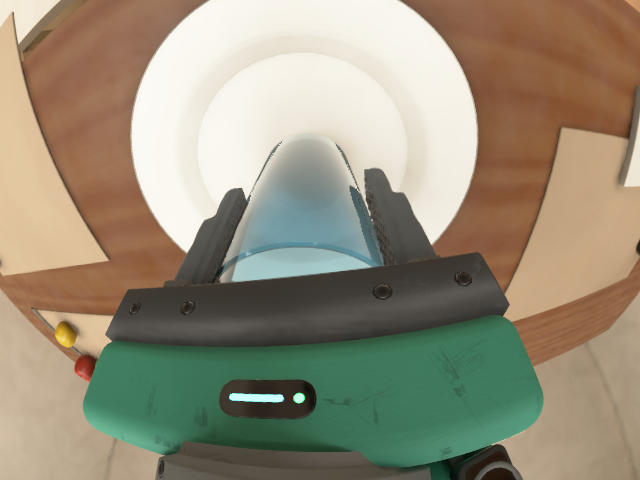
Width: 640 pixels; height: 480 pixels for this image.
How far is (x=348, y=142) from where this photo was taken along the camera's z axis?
179 mm

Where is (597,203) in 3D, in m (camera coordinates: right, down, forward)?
(0.351, -0.046, 0.206)

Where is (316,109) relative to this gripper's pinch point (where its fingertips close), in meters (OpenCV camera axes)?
(0.006, -0.060, 0.014)

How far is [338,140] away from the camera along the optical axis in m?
0.179

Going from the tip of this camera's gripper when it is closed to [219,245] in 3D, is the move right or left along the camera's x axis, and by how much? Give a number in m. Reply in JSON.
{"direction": "left", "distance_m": 0.034}

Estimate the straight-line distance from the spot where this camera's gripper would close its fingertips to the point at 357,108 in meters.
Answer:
0.071

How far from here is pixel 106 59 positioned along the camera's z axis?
12.5cm

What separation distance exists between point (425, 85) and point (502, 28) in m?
0.090

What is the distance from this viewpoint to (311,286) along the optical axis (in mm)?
65

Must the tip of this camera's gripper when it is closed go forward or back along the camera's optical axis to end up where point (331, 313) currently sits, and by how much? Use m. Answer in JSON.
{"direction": "back", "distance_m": 0.092}

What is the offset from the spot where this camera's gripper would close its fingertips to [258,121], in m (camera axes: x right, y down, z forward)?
(-0.033, -0.054, 0.018)

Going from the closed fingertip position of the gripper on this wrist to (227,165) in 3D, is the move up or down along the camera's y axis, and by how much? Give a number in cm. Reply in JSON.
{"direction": "up", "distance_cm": 2.9}

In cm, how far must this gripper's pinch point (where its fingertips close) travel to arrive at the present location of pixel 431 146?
9.7

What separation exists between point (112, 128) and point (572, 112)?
40.9cm

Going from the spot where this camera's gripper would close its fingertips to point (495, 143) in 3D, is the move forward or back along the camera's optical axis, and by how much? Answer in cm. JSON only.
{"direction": "forward", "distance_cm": 2.9}

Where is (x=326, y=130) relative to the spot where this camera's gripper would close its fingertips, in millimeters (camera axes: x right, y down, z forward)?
(13, -48, 24)

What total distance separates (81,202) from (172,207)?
13.5cm

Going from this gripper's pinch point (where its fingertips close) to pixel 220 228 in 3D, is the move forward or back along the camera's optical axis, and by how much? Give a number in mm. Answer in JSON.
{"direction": "back", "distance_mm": 34}

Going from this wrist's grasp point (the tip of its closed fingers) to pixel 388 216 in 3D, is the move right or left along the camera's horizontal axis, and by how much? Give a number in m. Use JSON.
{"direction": "right", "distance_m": 0.036}

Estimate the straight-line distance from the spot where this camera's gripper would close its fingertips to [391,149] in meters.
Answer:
0.079
